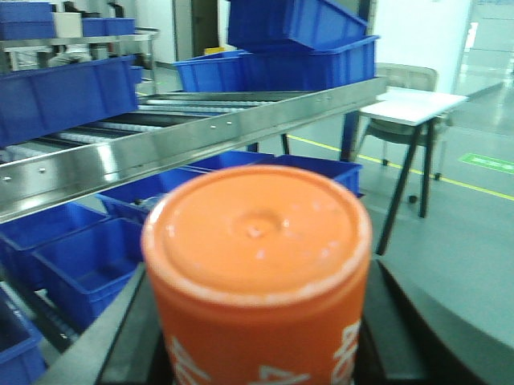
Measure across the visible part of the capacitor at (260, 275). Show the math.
Actual size ~ 4.2 cm
Endpoints: (148, 275), (367, 275)
Size in pixels = 367 - 148 = 219 px
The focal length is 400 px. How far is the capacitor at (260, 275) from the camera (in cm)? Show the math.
Distance = focal length * actual size / size in pixels = 400 * 4.2 / 219 = 7.7 cm
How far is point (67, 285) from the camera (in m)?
1.203
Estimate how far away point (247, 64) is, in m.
1.431
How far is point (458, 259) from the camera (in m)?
2.413
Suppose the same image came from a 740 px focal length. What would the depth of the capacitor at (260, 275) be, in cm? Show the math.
Distance = focal length * actual size / size in pixels = 740 * 4.2 / 219 = 14.2 cm
